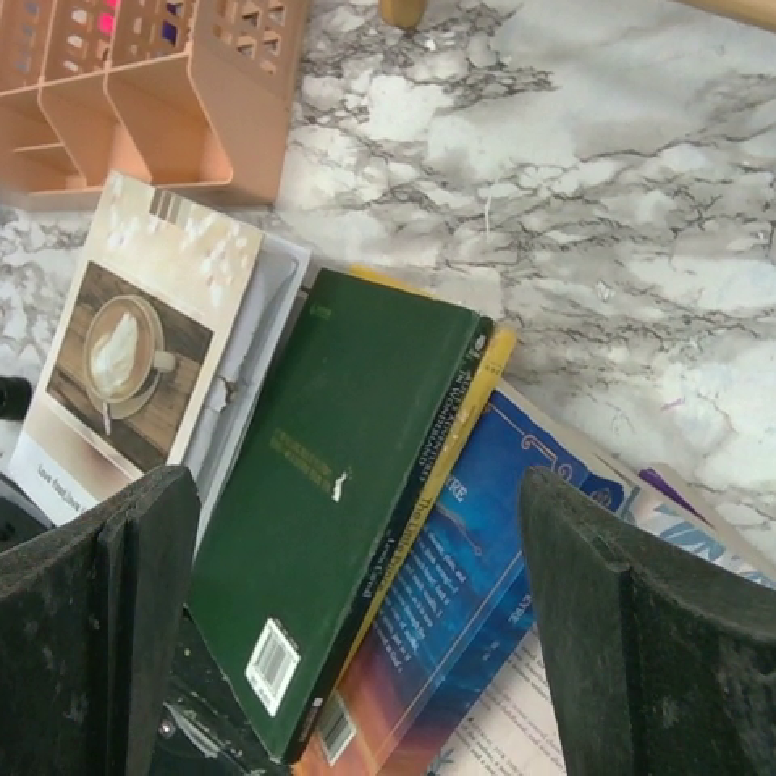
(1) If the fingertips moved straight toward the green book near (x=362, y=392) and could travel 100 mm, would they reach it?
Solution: no
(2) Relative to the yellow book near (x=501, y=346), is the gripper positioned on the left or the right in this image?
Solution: left
